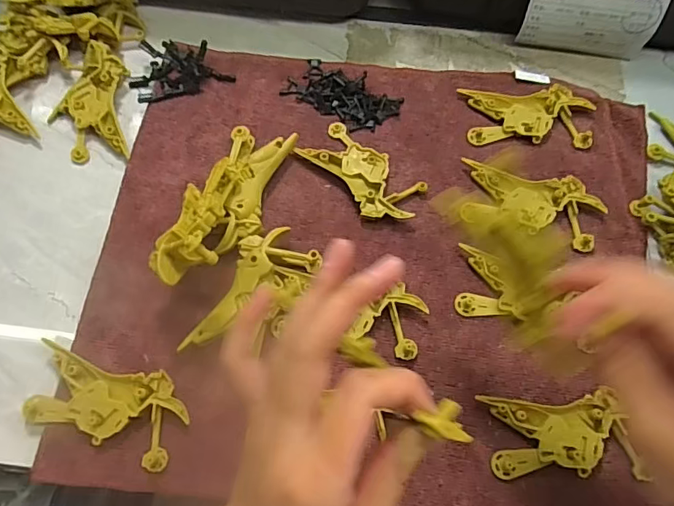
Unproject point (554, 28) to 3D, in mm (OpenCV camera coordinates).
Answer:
(181, -187, 411)

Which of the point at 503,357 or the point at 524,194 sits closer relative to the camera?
the point at 503,357

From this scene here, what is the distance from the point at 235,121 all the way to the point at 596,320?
0.30 meters

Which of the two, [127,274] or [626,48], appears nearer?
[127,274]

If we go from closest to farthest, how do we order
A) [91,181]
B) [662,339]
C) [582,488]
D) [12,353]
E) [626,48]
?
[662,339]
[582,488]
[12,353]
[91,181]
[626,48]

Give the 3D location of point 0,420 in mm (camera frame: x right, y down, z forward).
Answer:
(-213, 107, 309)

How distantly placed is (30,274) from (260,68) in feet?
0.78

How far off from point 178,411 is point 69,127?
0.805 ft

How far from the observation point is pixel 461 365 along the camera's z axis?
0.33 m

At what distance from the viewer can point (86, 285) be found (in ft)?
1.12

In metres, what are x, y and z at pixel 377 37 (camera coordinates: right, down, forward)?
(0.036, -0.191, 0.437)

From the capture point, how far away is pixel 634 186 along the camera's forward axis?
0.38 metres

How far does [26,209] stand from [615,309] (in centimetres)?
38.8

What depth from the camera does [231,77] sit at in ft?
1.33

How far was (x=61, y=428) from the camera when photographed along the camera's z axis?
0.30m

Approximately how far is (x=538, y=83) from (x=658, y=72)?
0.12 meters

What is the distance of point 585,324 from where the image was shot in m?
0.20

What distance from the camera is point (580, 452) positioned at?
0.30 m

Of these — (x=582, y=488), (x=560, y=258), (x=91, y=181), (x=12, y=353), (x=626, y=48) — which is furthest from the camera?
(x=626, y=48)

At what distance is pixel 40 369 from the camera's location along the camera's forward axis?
0.32m

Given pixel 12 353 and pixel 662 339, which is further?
pixel 12 353

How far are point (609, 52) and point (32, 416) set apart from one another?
516mm

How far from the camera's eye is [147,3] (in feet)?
1.46
